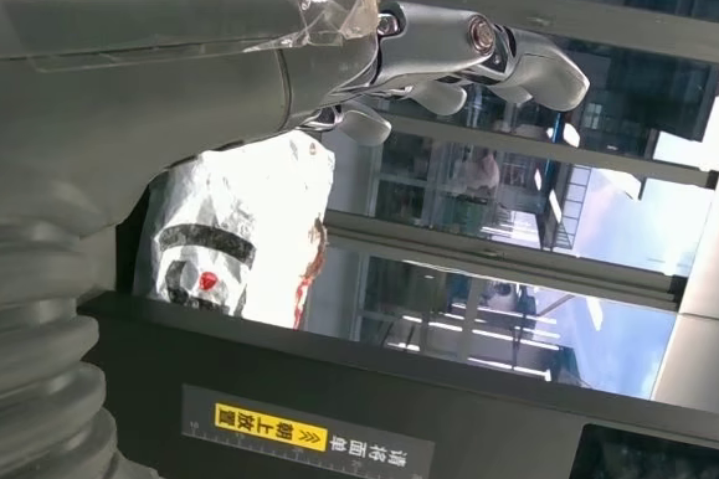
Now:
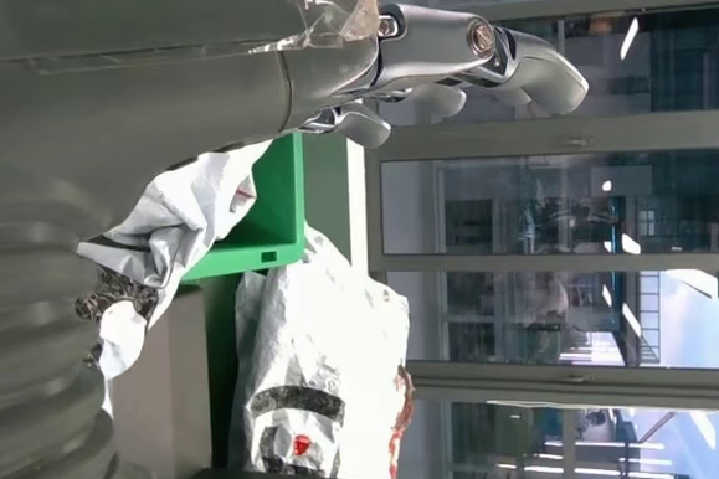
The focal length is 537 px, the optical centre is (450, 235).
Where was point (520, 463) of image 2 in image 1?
[426, 318]
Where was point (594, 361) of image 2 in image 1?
[512, 239]
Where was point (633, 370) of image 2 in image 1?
[545, 254]
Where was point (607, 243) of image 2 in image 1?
[550, 130]
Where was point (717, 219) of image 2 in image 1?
[657, 125]
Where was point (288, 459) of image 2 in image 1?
[193, 292]
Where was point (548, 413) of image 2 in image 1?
[459, 279]
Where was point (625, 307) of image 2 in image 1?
[552, 193]
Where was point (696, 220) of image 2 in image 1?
[637, 122]
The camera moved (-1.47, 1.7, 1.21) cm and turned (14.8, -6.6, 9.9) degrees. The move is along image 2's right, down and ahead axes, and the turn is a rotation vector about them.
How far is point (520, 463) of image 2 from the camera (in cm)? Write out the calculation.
Match in image 1: (426, 318)
Lens distortion: small
Without the rotation = (426, 318) rotated by (-14.8, 6.6, -9.9) degrees = (517, 467)
Parallax in y = 467 - 463 = 4 px, too small to triangulate
Estimated depth ≈ 235.3 cm
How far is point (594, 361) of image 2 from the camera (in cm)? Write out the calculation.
Match in image 1: (512, 239)
Lens distortion: small
Without the rotation = (512, 239) rotated by (-14.8, 6.6, -9.9) degrees = (591, 365)
Parallax in y = 365 - 361 = 4 px, too small to triangulate
Estimated depth ≈ 227.1 cm
